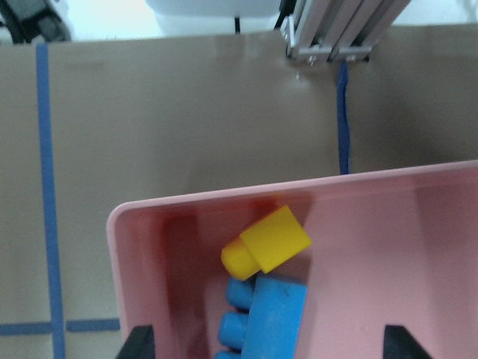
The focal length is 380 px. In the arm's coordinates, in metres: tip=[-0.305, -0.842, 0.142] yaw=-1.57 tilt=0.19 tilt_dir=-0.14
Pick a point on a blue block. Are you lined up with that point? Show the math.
Blue block: pixel (264, 333)
Where the gripper would land: (257, 286)
Error right in the image: about 0.004 m
Error up in the image: about -0.034 m
Image right, in the arm's axes = (cos(yaw), sin(yaw)) = (cos(-1.57), sin(-1.57)) = (0.001, -1.000)
Image up, in the arm's axes = (-sin(yaw), cos(yaw)) = (1.000, 0.001)
Move = error right * image right + error up * image up = 0.004 * (0.001, -1.000) + (-0.034) * (1.000, 0.001) = (-0.034, -0.004) m
New position = tip + move = (-0.305, -0.842) + (-0.034, -0.004) = (-0.339, -0.846) m
Length of the move = sqrt((-0.034)^2 + (-0.004)^2) = 0.034 m
Lined up (within 0.02 m)? 0.034 >= 0.02, so no
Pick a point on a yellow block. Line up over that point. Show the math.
Yellow block: pixel (277, 237)
Where the gripper would land: (257, 286)
Error right in the image: about 0.012 m
Error up in the image: about 0.036 m
Image right, in the arm's axes = (cos(yaw), sin(yaw)) = (cos(-1.57), sin(-1.57)) = (0.001, -1.000)
Image up, in the arm's axes = (-sin(yaw), cos(yaw)) = (1.000, 0.001)
Move = error right * image right + error up * image up = 0.012 * (0.001, -1.000) + 0.036 * (1.000, 0.001) = (0.036, -0.012) m
New position = tip + move = (-0.305, -0.842) + (0.036, -0.012) = (-0.269, -0.854) m
Length of the move = sqrt(0.036^2 + (-0.012)^2) = 0.038 m
Lined up before the move (within 0.02 m)? 0.038 >= 0.02, so no
